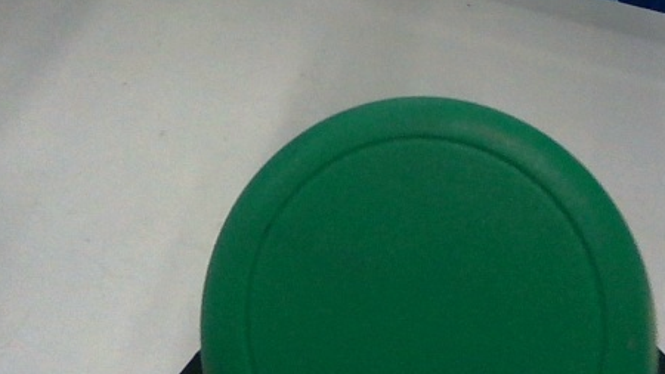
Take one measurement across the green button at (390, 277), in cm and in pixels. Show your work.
Actual size ≈ 5.0 cm
Edges: (206, 277), (648, 277)
Apparent size = 648 - 206 = 442 px
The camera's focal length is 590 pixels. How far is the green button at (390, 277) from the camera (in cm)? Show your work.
Depth = focal length × actual size / apparent size = 590 × 5.0 / 442 = 6.7 cm
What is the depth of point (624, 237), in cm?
6.7
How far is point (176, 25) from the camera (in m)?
0.382
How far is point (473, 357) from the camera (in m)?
0.062
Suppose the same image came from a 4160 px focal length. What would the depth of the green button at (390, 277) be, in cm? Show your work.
Depth = focal length × actual size / apparent size = 4160 × 5.0 / 442 = 47.1 cm
